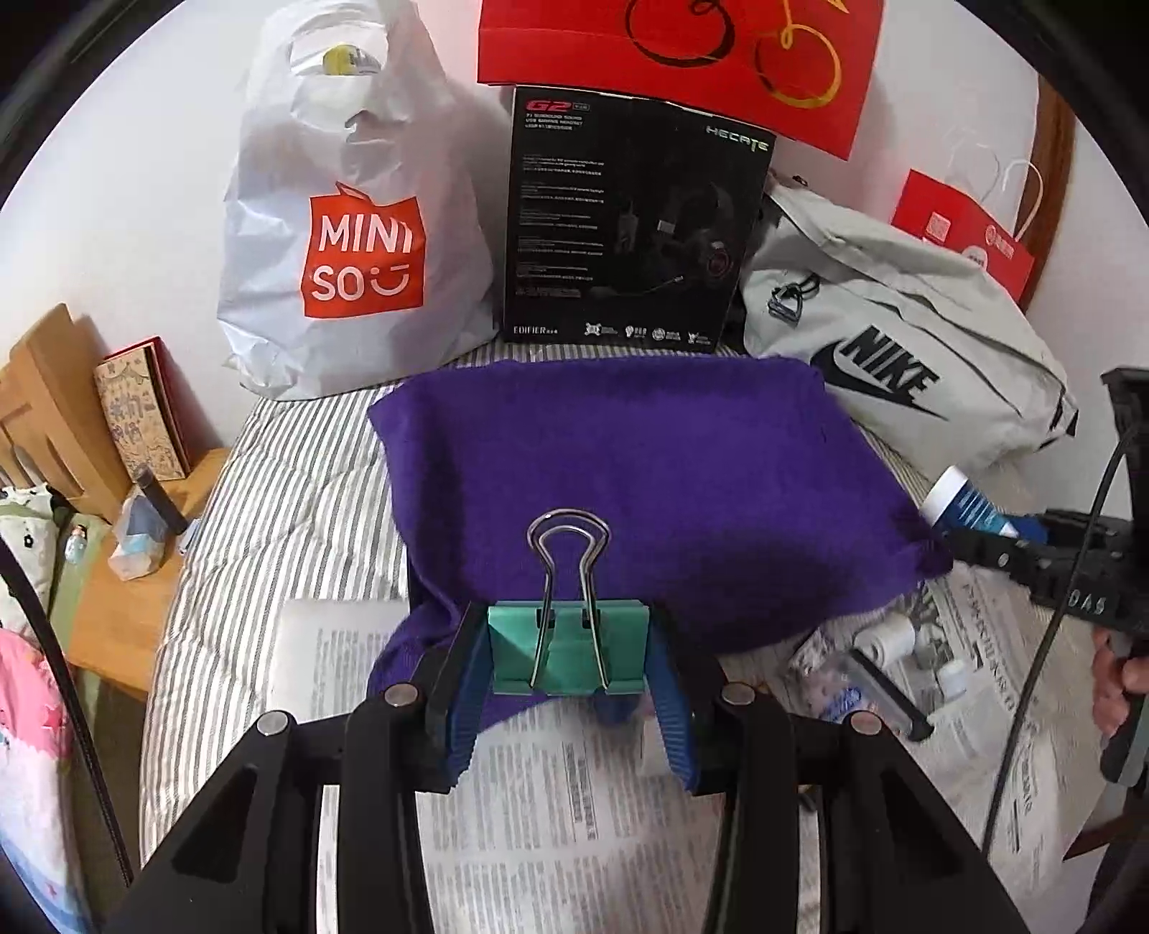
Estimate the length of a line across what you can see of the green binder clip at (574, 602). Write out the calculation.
Actual size ≈ 3.7 cm
Endpoints: (499, 602), (640, 602)
Size in the image = 640 - 499 = 141 px
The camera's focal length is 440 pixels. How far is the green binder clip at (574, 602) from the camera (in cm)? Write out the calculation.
Depth = focal length × actual size / size in the image = 440 × 3.7 / 141 = 11.5 cm
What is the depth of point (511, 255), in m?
0.32
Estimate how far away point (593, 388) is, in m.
0.32
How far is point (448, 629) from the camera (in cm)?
18.3
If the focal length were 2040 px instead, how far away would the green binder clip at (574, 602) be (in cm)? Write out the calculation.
Depth = focal length × actual size / size in the image = 2040 × 3.7 / 141 = 53.5 cm
